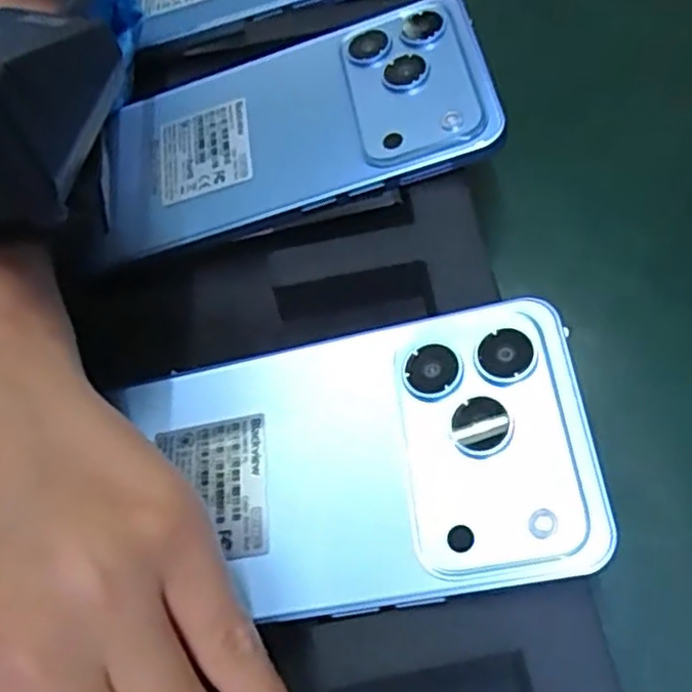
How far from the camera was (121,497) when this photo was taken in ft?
0.491

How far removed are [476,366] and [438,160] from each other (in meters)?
0.077

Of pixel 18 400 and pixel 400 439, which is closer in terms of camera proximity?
pixel 18 400

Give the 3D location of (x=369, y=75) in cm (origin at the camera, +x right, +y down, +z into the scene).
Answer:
(0.9, -9.8, 25.6)

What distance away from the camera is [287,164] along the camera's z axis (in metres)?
0.251

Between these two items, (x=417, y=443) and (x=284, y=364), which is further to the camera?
(x=284, y=364)

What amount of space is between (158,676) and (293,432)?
75 mm

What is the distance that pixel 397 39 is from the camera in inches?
10.14

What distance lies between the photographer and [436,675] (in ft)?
0.569

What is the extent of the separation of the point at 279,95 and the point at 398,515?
166 millimetres

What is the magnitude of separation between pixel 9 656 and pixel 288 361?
0.107 metres

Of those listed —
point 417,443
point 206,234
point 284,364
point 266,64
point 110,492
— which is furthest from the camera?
point 266,64

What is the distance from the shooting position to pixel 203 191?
0.257 metres

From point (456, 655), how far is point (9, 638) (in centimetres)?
9.8

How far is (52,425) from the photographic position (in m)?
0.155

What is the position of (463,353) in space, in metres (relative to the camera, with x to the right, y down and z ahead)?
(0.033, 0.002, 0.197)

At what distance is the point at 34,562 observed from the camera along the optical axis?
138mm

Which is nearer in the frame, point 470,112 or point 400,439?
point 400,439

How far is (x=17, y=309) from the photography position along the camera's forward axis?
17.0 cm

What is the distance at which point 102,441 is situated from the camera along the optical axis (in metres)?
0.158

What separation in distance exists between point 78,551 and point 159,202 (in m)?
0.151

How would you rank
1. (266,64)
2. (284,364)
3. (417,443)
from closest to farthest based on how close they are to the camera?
(417,443)
(284,364)
(266,64)

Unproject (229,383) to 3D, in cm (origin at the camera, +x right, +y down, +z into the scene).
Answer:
(-3.5, 1.1, 21.8)
